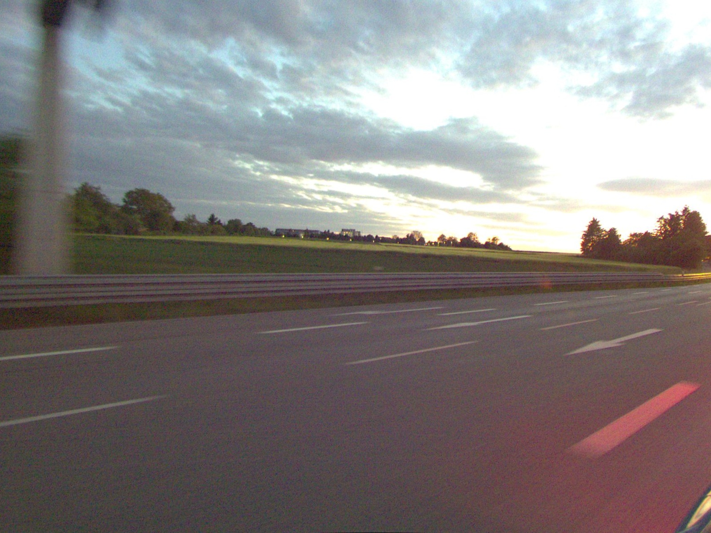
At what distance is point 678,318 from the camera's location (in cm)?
1256

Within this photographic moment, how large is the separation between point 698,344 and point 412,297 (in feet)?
39.7

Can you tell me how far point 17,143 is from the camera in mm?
13209

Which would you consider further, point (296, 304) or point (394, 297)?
point (394, 297)

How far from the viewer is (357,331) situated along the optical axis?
9909 mm

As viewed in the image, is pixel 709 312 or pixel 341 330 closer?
pixel 341 330

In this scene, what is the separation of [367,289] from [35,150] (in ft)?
36.6

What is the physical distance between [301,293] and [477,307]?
632cm

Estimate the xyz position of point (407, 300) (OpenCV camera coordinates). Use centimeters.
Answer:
(233, 143, 1939)

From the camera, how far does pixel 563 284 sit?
1219 inches

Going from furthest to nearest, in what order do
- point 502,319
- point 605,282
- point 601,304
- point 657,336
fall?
point 605,282, point 601,304, point 502,319, point 657,336

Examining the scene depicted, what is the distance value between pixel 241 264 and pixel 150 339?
61.5ft

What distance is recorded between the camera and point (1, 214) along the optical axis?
1231 centimetres

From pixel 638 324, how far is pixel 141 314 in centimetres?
1343

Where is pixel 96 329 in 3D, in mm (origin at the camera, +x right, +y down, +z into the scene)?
(-5732, 1348, 10081)

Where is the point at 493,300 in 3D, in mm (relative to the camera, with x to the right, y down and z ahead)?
(6057, 1407, 19066)

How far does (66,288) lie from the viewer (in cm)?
1121

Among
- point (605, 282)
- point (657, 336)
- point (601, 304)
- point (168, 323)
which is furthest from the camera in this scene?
point (605, 282)

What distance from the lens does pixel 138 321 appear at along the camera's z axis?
11549 mm

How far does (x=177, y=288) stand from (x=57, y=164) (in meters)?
4.22

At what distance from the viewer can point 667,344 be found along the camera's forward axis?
27.2 feet

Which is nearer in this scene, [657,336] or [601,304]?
[657,336]

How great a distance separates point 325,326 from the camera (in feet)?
34.9
